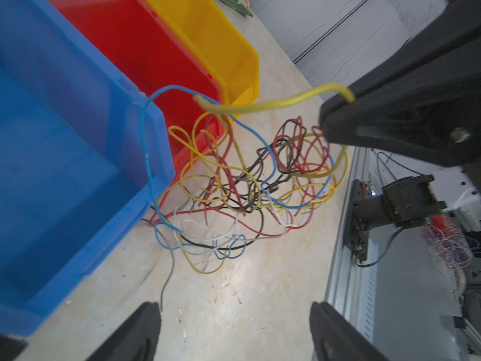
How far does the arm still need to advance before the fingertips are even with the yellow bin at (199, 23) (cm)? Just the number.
32.1
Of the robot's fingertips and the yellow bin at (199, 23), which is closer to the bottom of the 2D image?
the robot's fingertips
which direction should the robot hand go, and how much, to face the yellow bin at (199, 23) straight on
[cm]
left: 4.6 / up: 16.3
